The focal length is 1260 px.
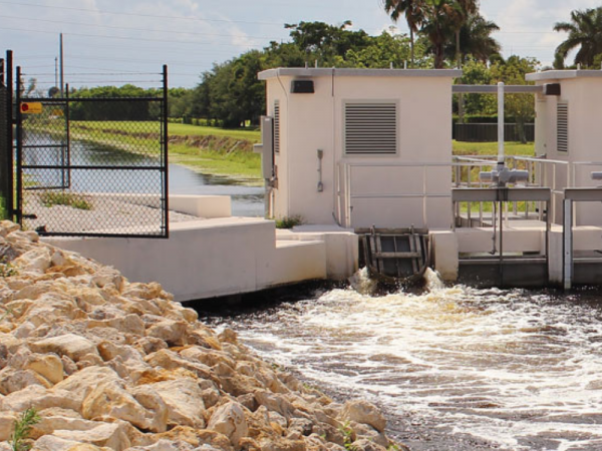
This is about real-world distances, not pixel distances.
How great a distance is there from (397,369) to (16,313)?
213 inches

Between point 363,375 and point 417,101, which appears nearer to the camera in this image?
point 363,375

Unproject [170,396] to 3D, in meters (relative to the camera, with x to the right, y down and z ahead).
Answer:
(-0.82, 1.08, 8.02)

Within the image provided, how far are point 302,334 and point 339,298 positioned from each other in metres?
2.69

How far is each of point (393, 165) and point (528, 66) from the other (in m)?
52.1

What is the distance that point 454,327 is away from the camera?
16632 millimetres

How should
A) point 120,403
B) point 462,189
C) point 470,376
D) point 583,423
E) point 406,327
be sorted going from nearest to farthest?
1. point 120,403
2. point 583,423
3. point 470,376
4. point 406,327
5. point 462,189

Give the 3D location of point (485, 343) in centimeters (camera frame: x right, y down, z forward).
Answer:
(227, 146, 1549)

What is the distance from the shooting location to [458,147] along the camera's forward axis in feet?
172

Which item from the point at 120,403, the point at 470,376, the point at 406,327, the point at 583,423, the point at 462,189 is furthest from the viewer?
the point at 462,189

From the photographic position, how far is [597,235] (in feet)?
68.5

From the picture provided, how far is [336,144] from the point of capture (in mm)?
21544

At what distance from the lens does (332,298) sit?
1911 cm

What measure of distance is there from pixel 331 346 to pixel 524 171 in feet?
19.1

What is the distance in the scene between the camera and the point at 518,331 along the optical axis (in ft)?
53.7

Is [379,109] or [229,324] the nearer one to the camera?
[229,324]

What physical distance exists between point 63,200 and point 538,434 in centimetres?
1267

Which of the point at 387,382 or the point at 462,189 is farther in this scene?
the point at 462,189

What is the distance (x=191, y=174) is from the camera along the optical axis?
173 feet

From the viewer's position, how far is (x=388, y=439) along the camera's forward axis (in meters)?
10.1

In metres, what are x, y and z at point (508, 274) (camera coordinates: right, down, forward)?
(3.38, 0.80, 20.47)

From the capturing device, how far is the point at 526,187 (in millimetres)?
20104

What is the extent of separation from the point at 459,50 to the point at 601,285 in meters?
54.3
